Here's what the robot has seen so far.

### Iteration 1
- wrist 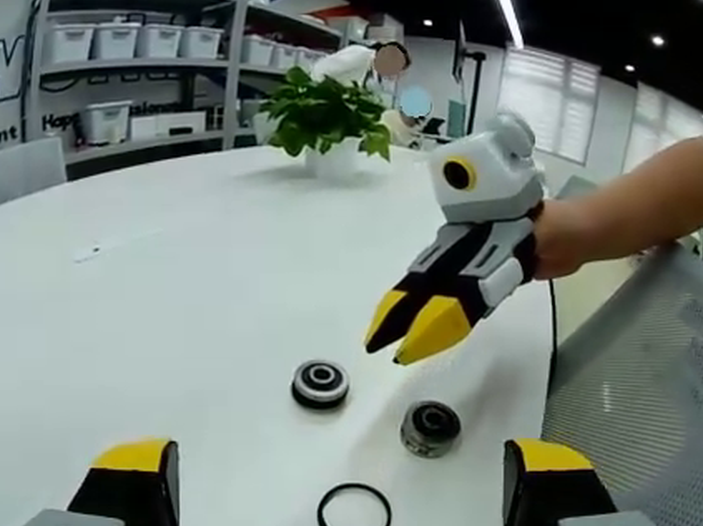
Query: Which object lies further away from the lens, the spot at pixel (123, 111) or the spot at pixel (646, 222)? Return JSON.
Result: {"value": "spot at pixel (123, 111)"}
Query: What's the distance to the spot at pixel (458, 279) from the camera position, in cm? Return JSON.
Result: {"value_cm": 21.4}

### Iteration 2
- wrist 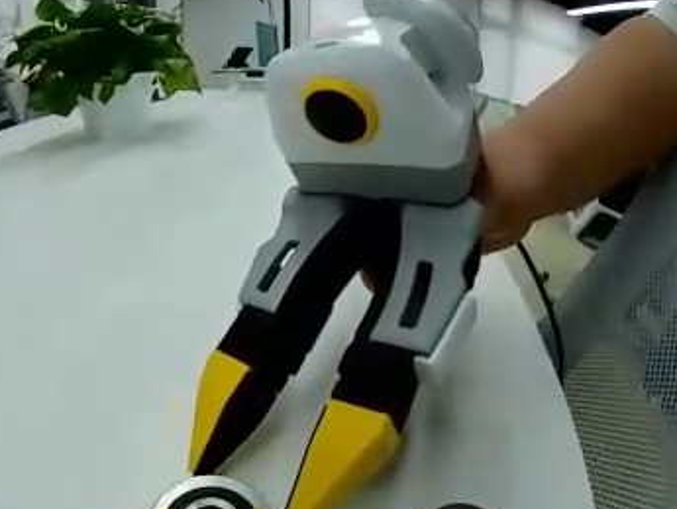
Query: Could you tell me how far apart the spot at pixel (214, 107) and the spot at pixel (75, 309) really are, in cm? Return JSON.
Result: {"value_cm": 103.4}
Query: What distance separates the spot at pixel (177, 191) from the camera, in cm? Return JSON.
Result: {"value_cm": 41.8}
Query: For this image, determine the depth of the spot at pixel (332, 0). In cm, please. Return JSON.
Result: {"value_cm": 463.8}
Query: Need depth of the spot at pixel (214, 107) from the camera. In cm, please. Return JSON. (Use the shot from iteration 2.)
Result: {"value_cm": 112.0}
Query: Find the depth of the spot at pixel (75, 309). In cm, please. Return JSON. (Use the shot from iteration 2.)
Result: {"value_cm": 21.3}

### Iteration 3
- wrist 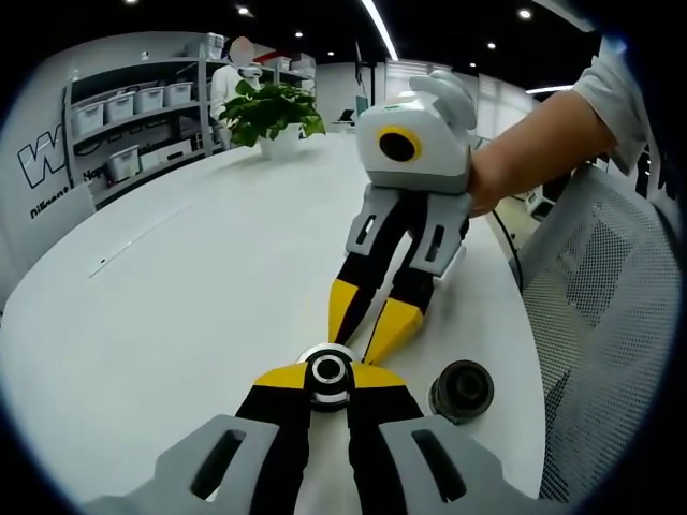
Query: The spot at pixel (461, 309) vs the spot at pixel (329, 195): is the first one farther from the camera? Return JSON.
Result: {"value": false}
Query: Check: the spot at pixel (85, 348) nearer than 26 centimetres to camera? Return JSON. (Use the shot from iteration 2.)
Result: {"value": true}
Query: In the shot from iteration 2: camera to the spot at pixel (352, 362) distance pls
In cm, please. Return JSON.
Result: {"value_cm": 13.3}

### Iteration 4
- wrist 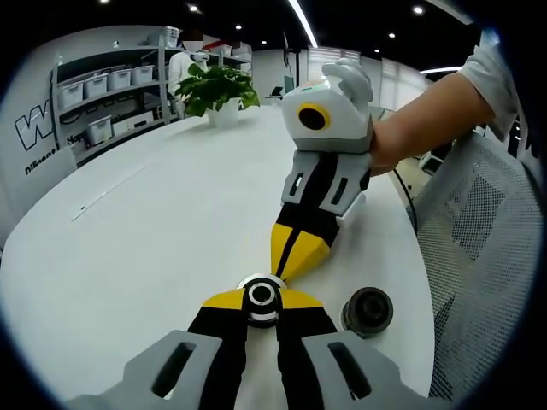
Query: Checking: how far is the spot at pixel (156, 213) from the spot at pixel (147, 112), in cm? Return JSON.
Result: {"value_cm": 253.1}
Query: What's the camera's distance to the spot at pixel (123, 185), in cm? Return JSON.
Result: {"value_cm": 30.2}
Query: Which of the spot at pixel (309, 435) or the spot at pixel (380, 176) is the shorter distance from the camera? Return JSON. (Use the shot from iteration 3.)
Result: {"value": "spot at pixel (309, 435)"}
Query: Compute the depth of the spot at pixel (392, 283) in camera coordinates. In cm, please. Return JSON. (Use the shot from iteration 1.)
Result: {"value_cm": 44.3}
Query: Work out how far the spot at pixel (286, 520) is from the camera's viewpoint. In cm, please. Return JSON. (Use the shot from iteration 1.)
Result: {"value_cm": 16.1}
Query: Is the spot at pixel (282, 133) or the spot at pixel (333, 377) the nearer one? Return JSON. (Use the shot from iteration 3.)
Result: {"value": "spot at pixel (333, 377)"}
